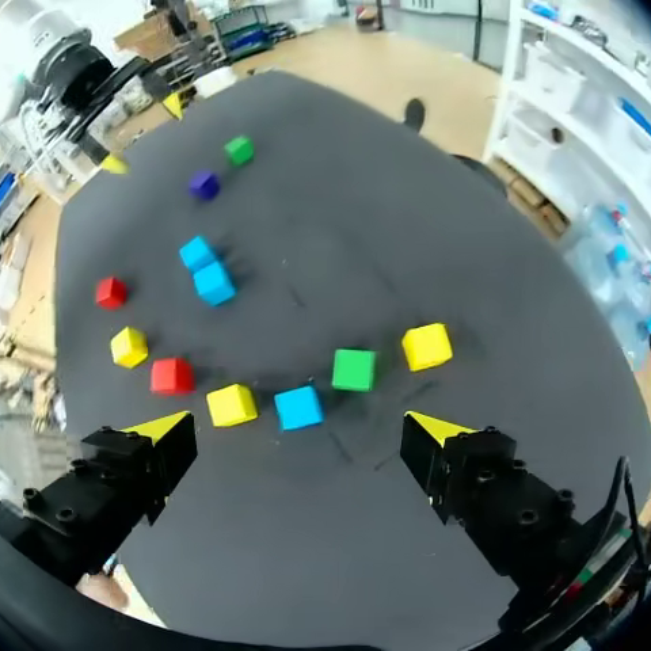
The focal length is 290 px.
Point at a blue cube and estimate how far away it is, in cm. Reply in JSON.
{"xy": [297, 406], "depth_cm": 22.1}
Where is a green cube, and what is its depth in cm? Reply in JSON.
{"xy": [351, 365], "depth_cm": 22.5}
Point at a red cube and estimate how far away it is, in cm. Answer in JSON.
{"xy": [171, 373], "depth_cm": 25.1}
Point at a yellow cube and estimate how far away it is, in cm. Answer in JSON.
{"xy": [427, 349], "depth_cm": 21.7}
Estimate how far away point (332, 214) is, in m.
0.319
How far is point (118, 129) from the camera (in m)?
2.337
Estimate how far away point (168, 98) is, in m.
0.232
